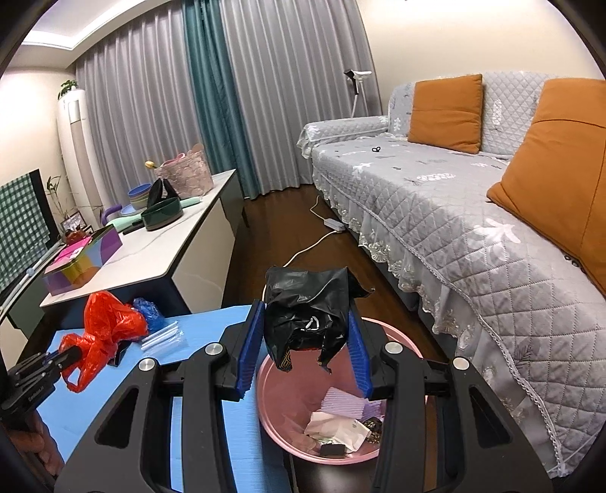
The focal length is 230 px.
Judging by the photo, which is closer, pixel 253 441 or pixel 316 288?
pixel 316 288

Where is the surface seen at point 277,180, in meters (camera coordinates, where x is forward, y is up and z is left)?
(2.156, 0.653, 0.249)

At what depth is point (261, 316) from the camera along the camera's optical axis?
0.110 metres

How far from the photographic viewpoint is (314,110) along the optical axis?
188.4cm

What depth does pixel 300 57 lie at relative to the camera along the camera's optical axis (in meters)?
1.606

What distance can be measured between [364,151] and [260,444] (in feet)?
3.748

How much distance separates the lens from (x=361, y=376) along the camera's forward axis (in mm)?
77

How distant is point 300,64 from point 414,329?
2.220 metres

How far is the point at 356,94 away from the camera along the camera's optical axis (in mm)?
1697

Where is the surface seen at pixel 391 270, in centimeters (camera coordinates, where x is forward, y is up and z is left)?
(64.3, -6.4, -25.7)

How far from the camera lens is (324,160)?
3.903ft

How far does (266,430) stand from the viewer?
0.743 feet

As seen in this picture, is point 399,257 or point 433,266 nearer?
point 433,266

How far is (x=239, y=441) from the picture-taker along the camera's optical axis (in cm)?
19.3

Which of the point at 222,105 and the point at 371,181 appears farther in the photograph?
the point at 222,105

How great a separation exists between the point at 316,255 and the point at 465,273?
0.794 m

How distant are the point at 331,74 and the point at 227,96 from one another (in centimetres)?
98.9
